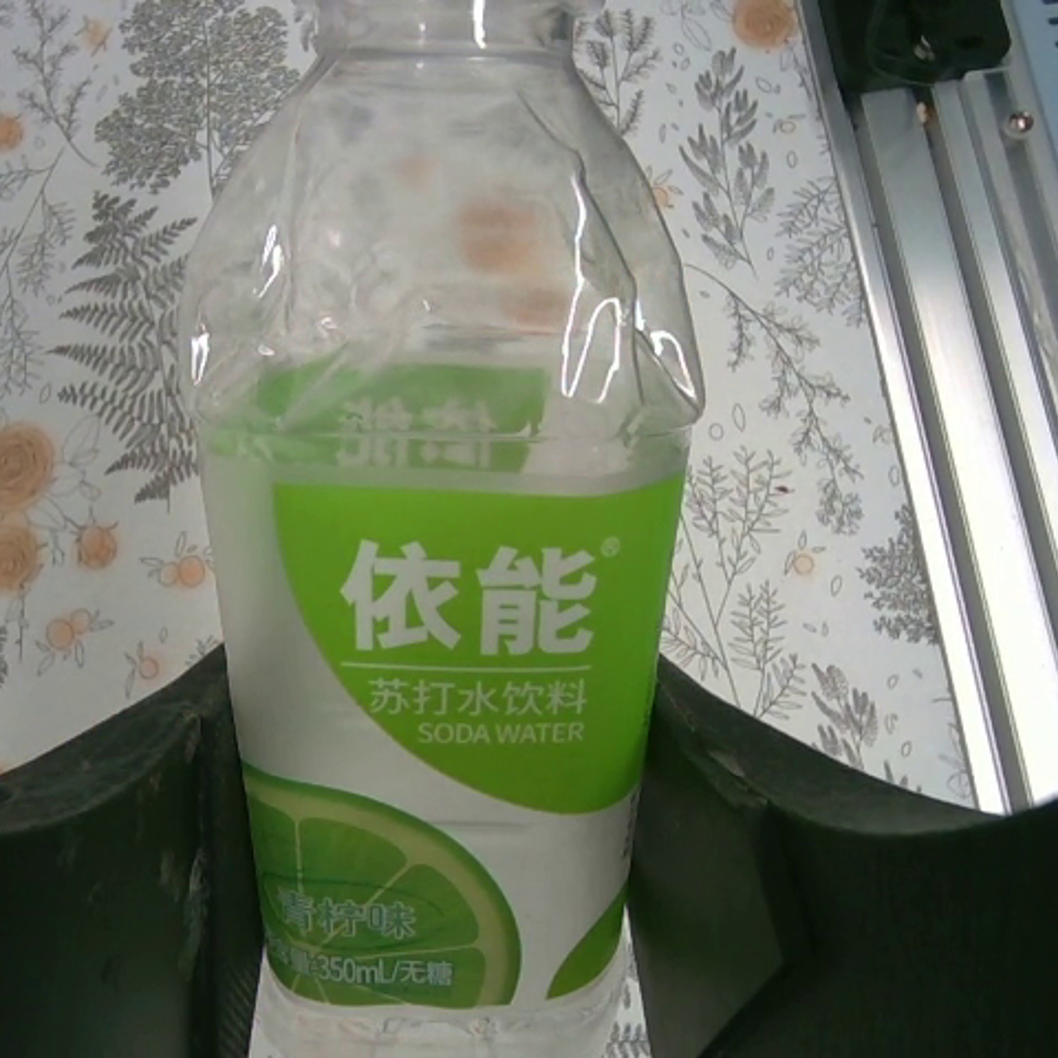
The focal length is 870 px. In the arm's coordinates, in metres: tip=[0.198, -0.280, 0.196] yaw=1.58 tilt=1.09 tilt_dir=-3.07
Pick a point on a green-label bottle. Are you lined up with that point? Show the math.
Green-label bottle: at (457, 640)
Where the gripper would land, going straight down: (444, 639)
Offset right in the picture ≈ 0.009 m
Offset up in the picture ≈ -0.006 m
Picture right, in the arm's axes = (cos(yaw), sin(yaw)) = (cos(1.58), sin(1.58)) = (-0.009, 1.000)
Picture up, in the arm's axes = (-sin(yaw), cos(yaw)) = (-1.000, -0.009)
Move = offset right × picture right + offset up × picture up = 0.009 × (-0.009, 1.000) + (-0.006) × (-1.000, -0.009) = (0.006, 0.009) m
Target = tip + move = (0.198, -0.280) + (0.006, 0.009) = (0.204, -0.271) m
Distance to move = √(0.006² + 0.009²) = 0.011 m
Lined up (within 0.02 m)? 0.011 < 0.02, so yes
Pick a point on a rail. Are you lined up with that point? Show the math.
Rail: at (997, 331)
Where the gripper would land, going straight down: (444, 639)
Offset right in the picture ≈ 0.201 m
Offset up in the picture ≈ 0.142 m
Picture right, in the arm's axes = (cos(yaw), sin(yaw)) = (cos(1.58), sin(1.58)) = (-0.009, 1.000)
Picture up, in the arm's axes = (-sin(yaw), cos(yaw)) = (-1.000, -0.009)
Move = offset right × picture right + offset up × picture up = 0.201 × (-0.009, 1.000) + 0.142 × (-1.000, -0.009) = (-0.144, 0.200) m
Target = tip + move = (0.198, -0.280) + (-0.144, 0.200) = (0.054, -0.080) m
Distance to move = √((-0.144)² + 0.200²) = 0.246 m
Lined up (within 0.02 m)? 0.246 ≥ 0.02, so no
